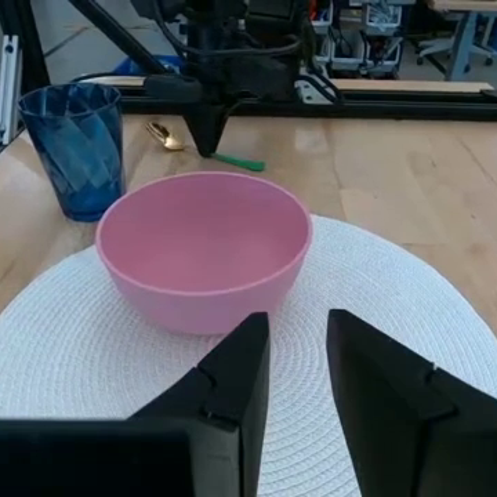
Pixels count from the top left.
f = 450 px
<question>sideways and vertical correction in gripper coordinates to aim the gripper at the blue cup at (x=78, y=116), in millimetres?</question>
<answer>Left: 160 mm, up: 30 mm</answer>
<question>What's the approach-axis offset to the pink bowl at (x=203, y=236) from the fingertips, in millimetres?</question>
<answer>271 mm</answer>
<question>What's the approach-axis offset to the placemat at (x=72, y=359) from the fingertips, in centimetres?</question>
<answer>16.5 cm</answer>
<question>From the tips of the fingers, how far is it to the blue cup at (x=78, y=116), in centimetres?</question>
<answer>34.0 cm</answer>
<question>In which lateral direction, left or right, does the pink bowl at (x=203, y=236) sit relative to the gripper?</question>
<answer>Left</answer>
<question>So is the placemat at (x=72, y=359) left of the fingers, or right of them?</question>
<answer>Left</answer>
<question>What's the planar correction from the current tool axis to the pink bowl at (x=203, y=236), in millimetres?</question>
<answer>Left: 54 mm, down: 69 mm</answer>
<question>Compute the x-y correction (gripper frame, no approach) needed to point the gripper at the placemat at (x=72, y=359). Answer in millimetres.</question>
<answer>Left: 135 mm, down: 122 mm</answer>
